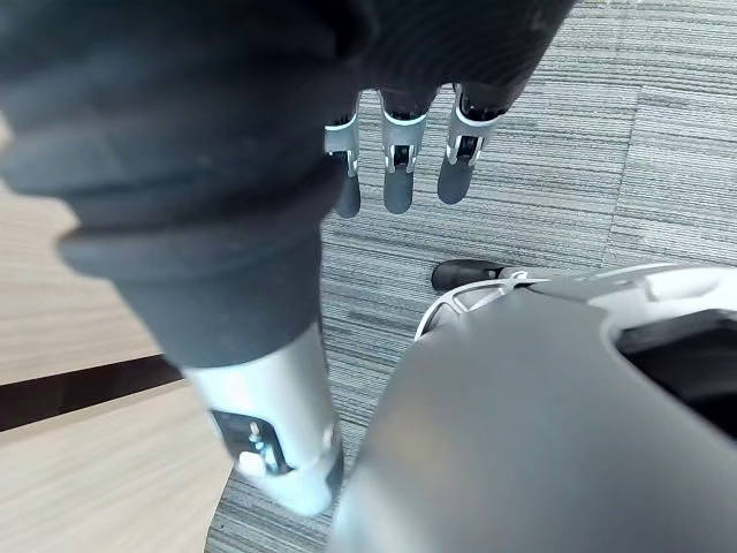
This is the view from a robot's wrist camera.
Seen from the camera, which is farther off, the spot at pixel <253, 452> or the spot at pixel <683, 53>? -> The spot at pixel <683, 53> lies farther out.
Does the spot at pixel <85, 62> or the spot at pixel <51, 371> sit farther from the camera? -> Farther: the spot at pixel <51, 371>
Am I right that the spot at pixel <538, 383> is closer to the camera than the spot at pixel <639, 21>, or not? Return a boolean. -> True
What's the depth to the spot at pixel <418, 410>? -> Roughly 10.4cm from the viewpoint.
From the spot at pixel <538, 383>, how far is the spot at pixel <683, 53>? -> It's about 70.5cm.
how far away is the spot at pixel <85, 62> from the spot at pixel <51, 371> -> It's about 44.7cm.
Calculate the distance from the spot at pixel <253, 452> to the spot at pixel <418, 410>. -> About 5.3cm, straight-line.
